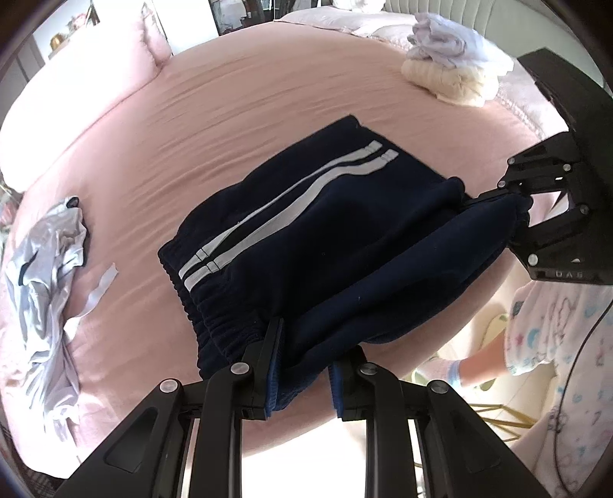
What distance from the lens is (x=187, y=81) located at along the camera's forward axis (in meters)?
0.374

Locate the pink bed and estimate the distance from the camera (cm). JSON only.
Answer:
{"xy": [249, 99], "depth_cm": 28.8}

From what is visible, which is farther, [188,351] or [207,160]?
[207,160]

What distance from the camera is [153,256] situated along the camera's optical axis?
0.645ft

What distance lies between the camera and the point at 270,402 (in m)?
0.068

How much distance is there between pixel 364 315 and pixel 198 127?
1.044ft

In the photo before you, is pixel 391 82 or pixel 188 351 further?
pixel 391 82

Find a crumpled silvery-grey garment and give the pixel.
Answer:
(42, 275)

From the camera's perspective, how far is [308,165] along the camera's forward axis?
185mm

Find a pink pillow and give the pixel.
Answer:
(87,64)

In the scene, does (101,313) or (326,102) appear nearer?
(101,313)

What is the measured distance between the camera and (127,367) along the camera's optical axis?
15.6cm

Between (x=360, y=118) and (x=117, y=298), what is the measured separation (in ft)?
1.107

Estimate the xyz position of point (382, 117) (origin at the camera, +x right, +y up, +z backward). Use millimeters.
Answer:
(101, 179, -246)

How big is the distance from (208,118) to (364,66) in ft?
0.989

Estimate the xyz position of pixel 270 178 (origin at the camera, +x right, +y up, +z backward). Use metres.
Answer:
(-0.025, 0.065, -0.182)

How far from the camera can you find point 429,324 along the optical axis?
0.146 metres

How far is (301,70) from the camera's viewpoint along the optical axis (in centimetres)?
32.2

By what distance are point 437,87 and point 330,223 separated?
0.328 m

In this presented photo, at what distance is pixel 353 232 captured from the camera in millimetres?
150
